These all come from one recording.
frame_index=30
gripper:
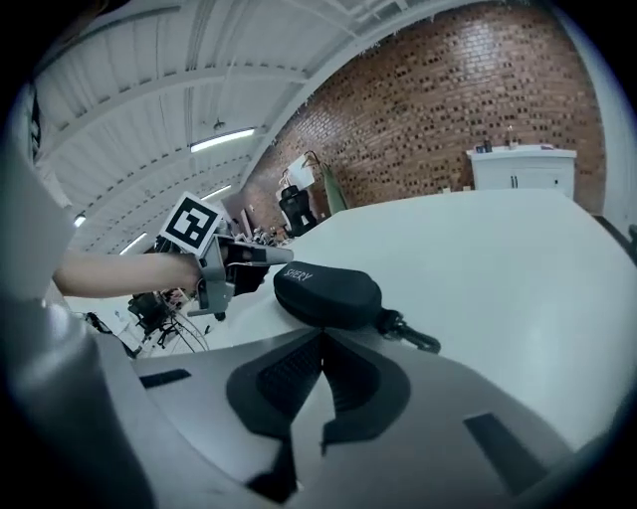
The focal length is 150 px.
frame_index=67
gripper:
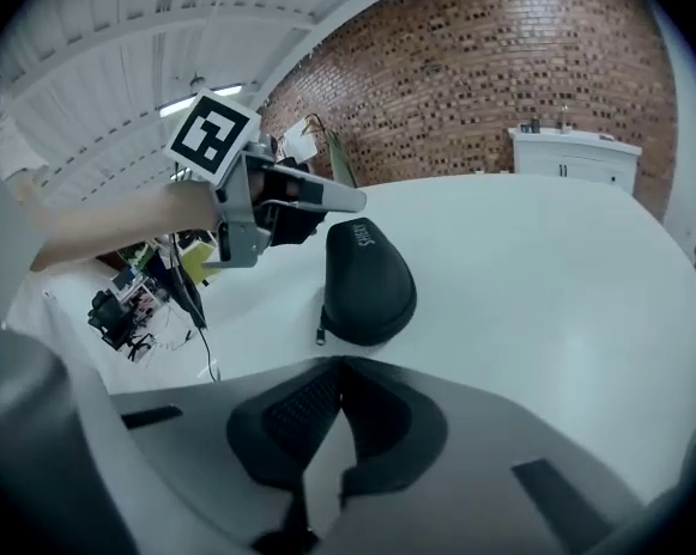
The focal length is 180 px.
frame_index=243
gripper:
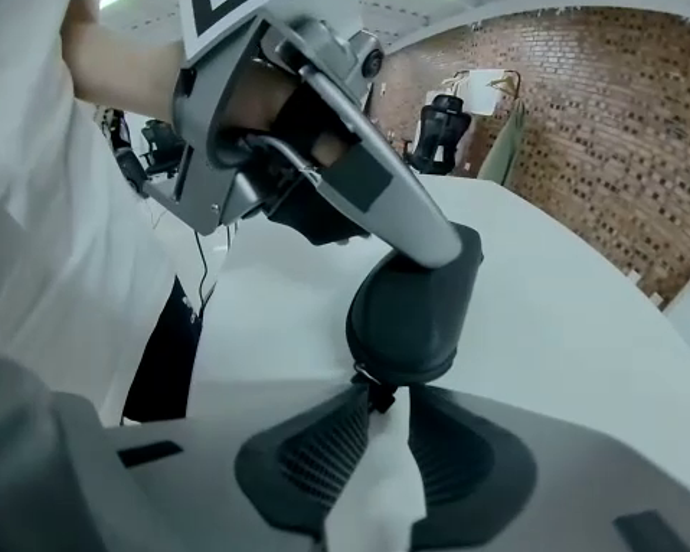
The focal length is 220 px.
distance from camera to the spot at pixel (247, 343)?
about 16 cm

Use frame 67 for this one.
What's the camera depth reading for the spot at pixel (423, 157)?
about 168 cm

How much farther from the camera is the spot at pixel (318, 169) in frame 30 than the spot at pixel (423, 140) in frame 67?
70 cm

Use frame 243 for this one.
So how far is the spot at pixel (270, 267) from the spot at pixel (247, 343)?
about 9 cm

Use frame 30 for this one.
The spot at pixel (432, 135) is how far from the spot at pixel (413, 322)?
about 209 cm

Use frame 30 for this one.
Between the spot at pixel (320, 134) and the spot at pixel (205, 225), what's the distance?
about 278 cm

